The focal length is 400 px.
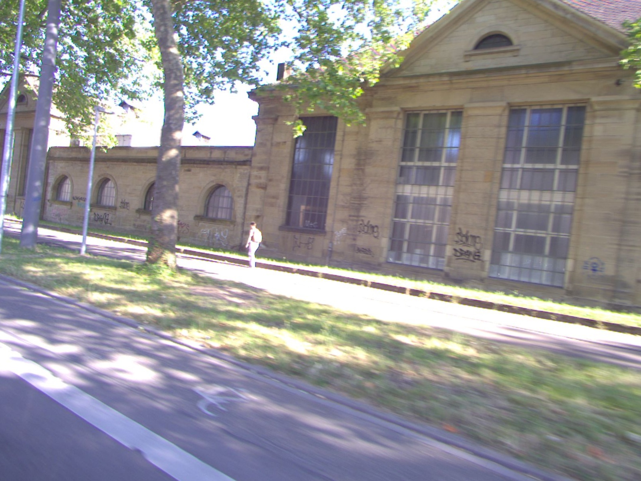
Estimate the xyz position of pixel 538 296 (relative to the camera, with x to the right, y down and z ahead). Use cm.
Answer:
(756, 186, 1345)

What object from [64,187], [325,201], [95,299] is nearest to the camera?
[95,299]

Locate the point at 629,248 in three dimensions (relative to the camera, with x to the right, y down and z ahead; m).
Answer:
(9.99, 0.26, 12.42)

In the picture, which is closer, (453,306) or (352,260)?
(453,306)

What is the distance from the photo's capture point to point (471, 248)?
1468 centimetres

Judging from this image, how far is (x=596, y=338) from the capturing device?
879 centimetres

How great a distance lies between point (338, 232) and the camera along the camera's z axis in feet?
58.6

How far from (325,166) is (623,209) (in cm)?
1166

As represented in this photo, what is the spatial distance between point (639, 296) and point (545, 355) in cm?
855

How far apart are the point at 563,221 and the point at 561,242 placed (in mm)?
733

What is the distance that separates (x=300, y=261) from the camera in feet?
61.0

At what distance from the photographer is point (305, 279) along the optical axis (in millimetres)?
13647

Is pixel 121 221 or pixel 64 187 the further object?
pixel 64 187

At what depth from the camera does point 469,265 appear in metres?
14.7

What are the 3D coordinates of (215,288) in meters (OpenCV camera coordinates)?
(-2.42, 1.07, 9.20)

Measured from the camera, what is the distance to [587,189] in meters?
13.0

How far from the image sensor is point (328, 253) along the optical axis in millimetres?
17949

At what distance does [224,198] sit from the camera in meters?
21.9

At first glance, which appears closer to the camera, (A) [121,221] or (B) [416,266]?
(B) [416,266]

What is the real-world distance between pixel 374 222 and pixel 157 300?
10846 millimetres

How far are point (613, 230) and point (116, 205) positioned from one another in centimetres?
2663

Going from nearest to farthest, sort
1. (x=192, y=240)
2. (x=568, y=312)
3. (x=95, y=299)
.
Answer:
1. (x=95, y=299)
2. (x=568, y=312)
3. (x=192, y=240)

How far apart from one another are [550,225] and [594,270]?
2008 mm
